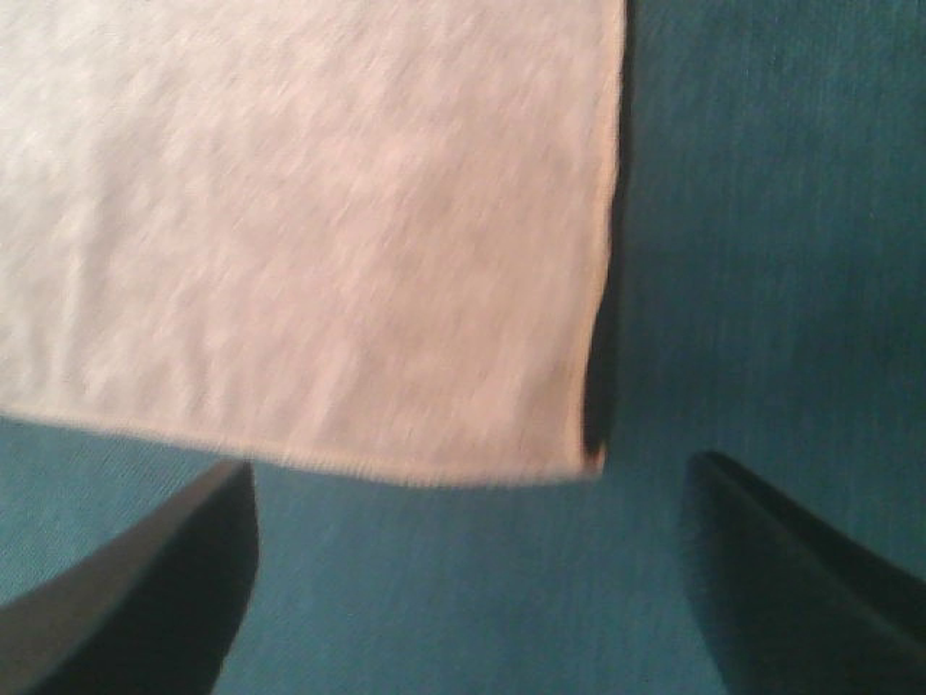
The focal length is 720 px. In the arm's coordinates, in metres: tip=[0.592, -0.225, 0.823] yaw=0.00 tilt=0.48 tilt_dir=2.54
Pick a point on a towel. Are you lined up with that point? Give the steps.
Towel: pixel (303, 217)
Where the gripper would land: (572, 416)
Gap right in the image ≈ -0.084 m
Gap up in the image ≈ 0.053 m
Image right, in the arm's axes = (cos(yaw), sin(yaw)) = (cos(0.00), sin(0.00)) = (1.000, 0.000)
Image up, in the arm's axes = (-sin(yaw), cos(yaw)) = (0.000, 1.000)
Move = gap right × image right + gap up × image up = -0.084 × (1.000, 0.000) + 0.053 × (0.000, 1.000) = (-0.084, 0.053) m
New position = tip + move = (0.592, -0.225) + (-0.084, 0.053) = (0.508, -0.172) m
Length of the move = √((-0.084)² + 0.053²) = 0.099 m
Lined up (within 0.02 m)? 0.099 ≥ 0.02, so no
